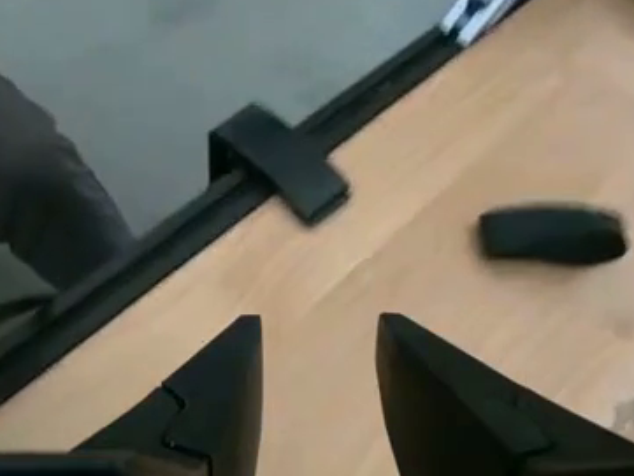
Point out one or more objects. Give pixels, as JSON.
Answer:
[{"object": "band", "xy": [554, 234]}]

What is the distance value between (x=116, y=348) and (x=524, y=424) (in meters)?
0.158

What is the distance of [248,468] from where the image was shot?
3.24 inches

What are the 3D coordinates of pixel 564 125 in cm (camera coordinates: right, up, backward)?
(11.4, 5.2, -27.5)

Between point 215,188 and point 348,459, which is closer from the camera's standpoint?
point 348,459

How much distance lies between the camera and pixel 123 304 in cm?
19.9

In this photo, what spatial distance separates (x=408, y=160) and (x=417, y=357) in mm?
174

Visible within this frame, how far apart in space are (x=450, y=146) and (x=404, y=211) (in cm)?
4.2

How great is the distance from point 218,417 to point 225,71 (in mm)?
916

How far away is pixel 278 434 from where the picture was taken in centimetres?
19.0

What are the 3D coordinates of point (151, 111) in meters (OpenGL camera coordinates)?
(-0.258, 0.197, -0.861)

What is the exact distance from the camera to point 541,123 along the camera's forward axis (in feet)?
0.895

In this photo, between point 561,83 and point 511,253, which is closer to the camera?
point 511,253

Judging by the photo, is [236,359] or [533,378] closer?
[236,359]

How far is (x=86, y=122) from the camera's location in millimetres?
832

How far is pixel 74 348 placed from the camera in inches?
7.49

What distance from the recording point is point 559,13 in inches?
12.16

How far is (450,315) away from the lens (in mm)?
222
